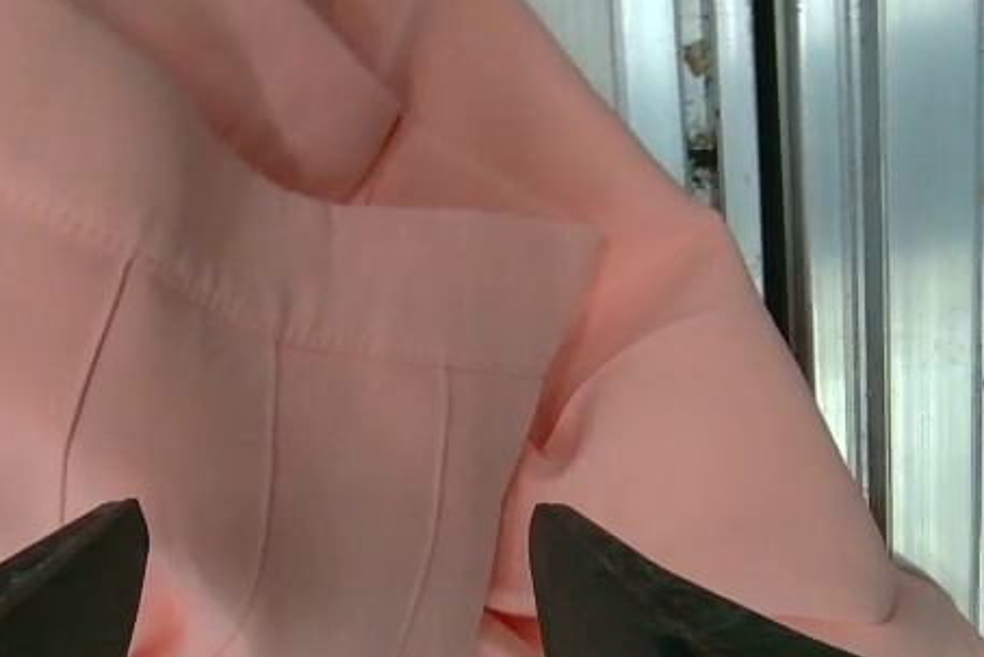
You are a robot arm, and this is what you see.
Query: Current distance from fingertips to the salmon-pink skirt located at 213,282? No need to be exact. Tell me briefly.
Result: Straight-line range from the fingertips to the salmon-pink skirt located at 213,282: 6 centimetres.
